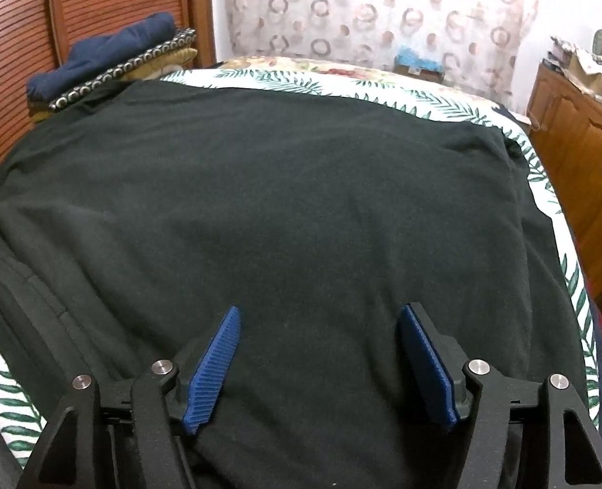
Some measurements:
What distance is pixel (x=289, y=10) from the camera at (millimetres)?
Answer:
1623mm
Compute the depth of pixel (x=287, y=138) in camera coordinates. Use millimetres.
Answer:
222mm
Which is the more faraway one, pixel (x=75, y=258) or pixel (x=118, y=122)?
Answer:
pixel (x=118, y=122)
